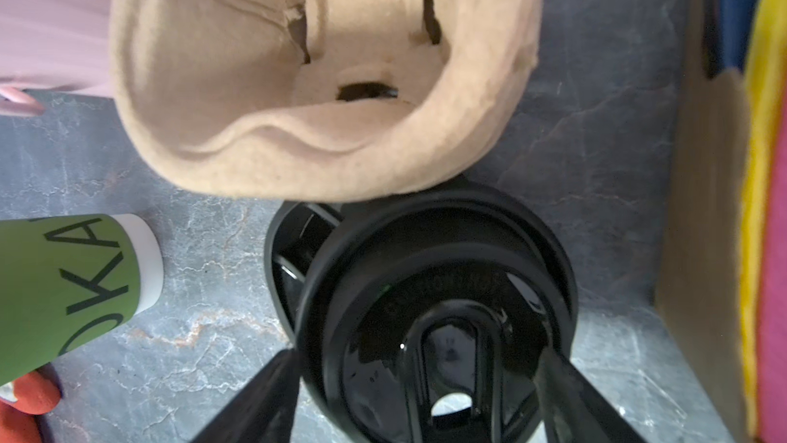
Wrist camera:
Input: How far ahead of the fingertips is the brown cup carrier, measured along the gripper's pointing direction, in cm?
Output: Approximately 5.4 centimetres
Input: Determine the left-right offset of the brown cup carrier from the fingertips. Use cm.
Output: Left 3.0 centimetres
